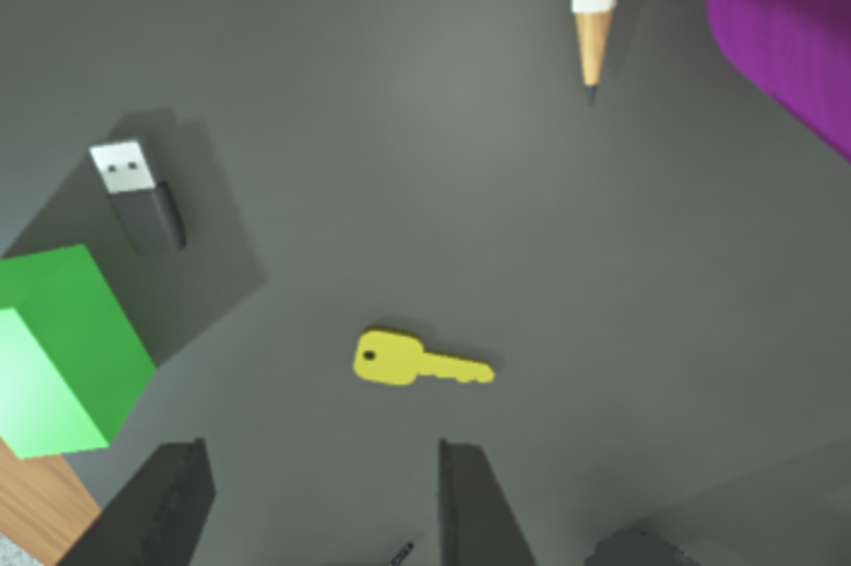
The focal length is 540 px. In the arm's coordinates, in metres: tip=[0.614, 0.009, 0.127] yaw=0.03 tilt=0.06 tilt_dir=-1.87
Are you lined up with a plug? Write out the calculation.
Plug: pixel (139, 197)
Spot straight below the gripper: (360, 275)
Error right in the image ≈ -0.052 m
Error up in the image ≈ 0.027 m
Image right, in the arm's axes = (cos(yaw), sin(yaw)) = (cos(0.03), sin(0.03)) = (1.000, 0.030)
Image up, in the arm's axes = (-sin(yaw), cos(yaw)) = (-0.030, 1.000)
Move = error right * image right + error up * image up = -0.052 * (1.000, 0.030) + 0.027 * (-0.030, 1.000) = (-0.053, 0.025) m
Target = tip + move = (0.614, 0.009) + (-0.053, 0.025) = (0.561, 0.034) m
Length of the move = sqrt((-0.053)^2 + 0.025^2) = 0.059 m
Lined up (within 0.02 m)? 0.059 >= 0.02, so no
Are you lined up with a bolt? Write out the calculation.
Bolt: pixel (395, 562)
Spot straight below the gripper: (360, 275)
Error right in the image ≈ 0.007 m
Error up in the image ≈ -0.129 m
Image right, in the arm's axes = (cos(yaw), sin(yaw)) = (cos(0.03), sin(0.03)) = (1.000, 0.030)
Image up, in the arm's axes = (-sin(yaw), cos(yaw)) = (-0.030, 1.000)
Move = error right * image right + error up * image up = 0.007 * (1.000, 0.030) + (-0.129) * (-0.030, 1.000) = (0.011, -0.129) m
Target = tip + move = (0.614, 0.009) + (0.011, -0.129) = (0.625, -0.120) m
Length of the move = sqrt(0.011^2 + (-0.129)^2) = 0.129 m
Lined up (within 0.02 m)? 0.129 >= 0.02, so no
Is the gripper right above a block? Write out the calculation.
Block: pixel (42, 351)
Spot straight below the gripper: (360, 275)
Error right in the image ≈ -0.073 m
Error up in the image ≈ -0.004 m
Image right, in the arm's axes = (cos(yaw), sin(yaw)) = (cos(0.03), sin(0.03)) = (1.000, 0.030)
Image up, in the arm's axes = (-sin(yaw), cos(yaw)) = (-0.030, 1.000)
Move = error right * image right + error up * image up = -0.073 * (1.000, 0.030) + (-0.004) * (-0.030, 1.000) = (-0.073, -0.006) m
Target = tip + move = (0.614, 0.009) + (-0.073, -0.006) = (0.541, 0.003) m
Length of the move = sqrt((-0.073)^2 + (-0.006)^2) = 0.073 m
Lined up (within 0.02 m)? 0.073 >= 0.02, so no
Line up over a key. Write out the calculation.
Key: pixel (412, 359)
Spot straight below the gripper: (360, 275)
Error right in the image ≈ 0.014 m
Error up in the image ≈ -0.027 m
Image right, in the arm's axes = (cos(yaw), sin(yaw)) = (cos(0.03), sin(0.03)) = (1.000, 0.030)
Image up, in the arm's axes = (-sin(yaw), cos(yaw)) = (-0.030, 1.000)
Move = error right * image right + error up * image up = 0.014 * (1.000, 0.030) + (-0.027) * (-0.030, 1.000) = (0.015, -0.027) m
Target = tip + move = (0.614, 0.009) + (0.015, -0.027) = (0.629, -0.018) m
Length of the move = sqrt(0.015^2 + (-0.027)^2) = 0.031 m
Lined up to begin with (within 0.02 m)? 0.031 >= 0.02, so no
